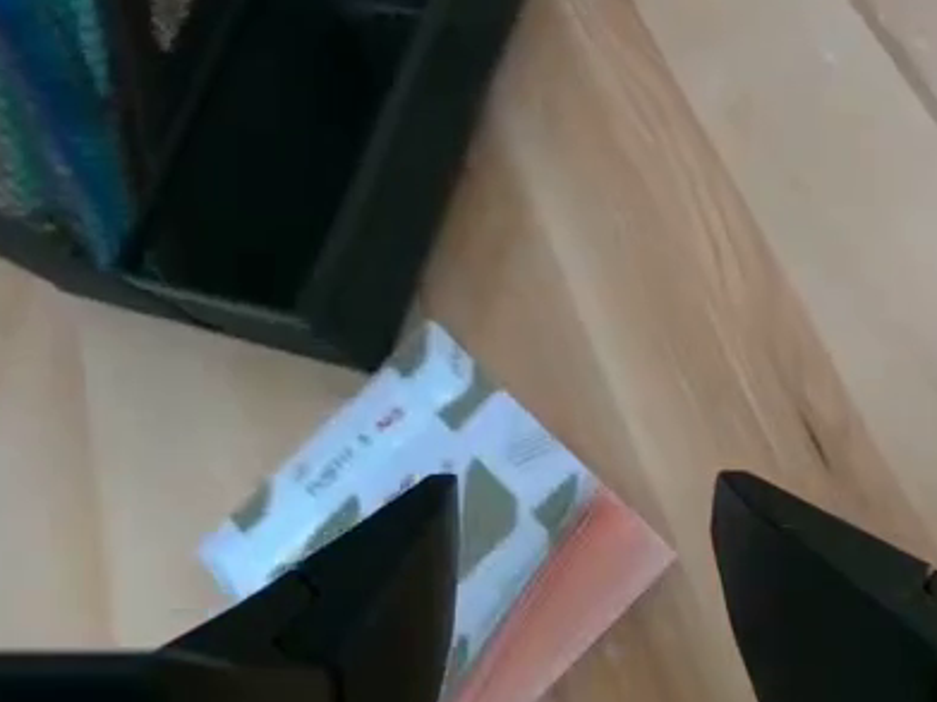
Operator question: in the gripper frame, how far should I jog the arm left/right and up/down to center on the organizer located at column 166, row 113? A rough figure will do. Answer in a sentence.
The gripper should go 91 mm to the left and 52 mm up.

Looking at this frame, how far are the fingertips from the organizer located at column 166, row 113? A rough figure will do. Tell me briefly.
My estimate: 137 mm.

